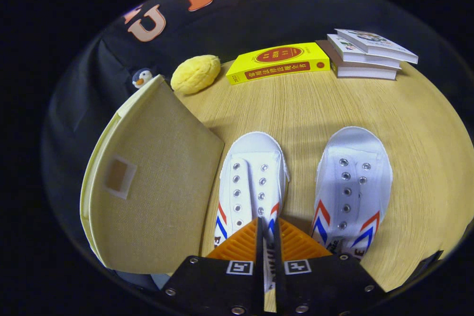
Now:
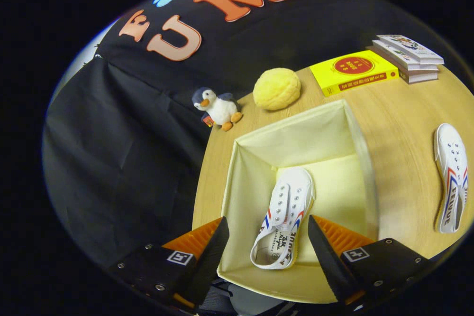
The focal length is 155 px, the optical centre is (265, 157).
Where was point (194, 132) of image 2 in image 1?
hidden
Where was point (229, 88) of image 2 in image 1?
hidden
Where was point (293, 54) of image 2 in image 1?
[243, 40]
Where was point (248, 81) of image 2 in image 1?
hidden
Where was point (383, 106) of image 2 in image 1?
[279, 98]
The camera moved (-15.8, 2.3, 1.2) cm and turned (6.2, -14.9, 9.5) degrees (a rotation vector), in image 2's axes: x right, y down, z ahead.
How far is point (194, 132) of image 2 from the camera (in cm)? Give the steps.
Same point in image 1: hidden, so can't triangulate
Depth by eye ≈ 85.3 cm
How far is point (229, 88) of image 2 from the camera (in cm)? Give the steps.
Same point in image 1: hidden, so can't triangulate
Depth by eye ≈ 70.2 cm
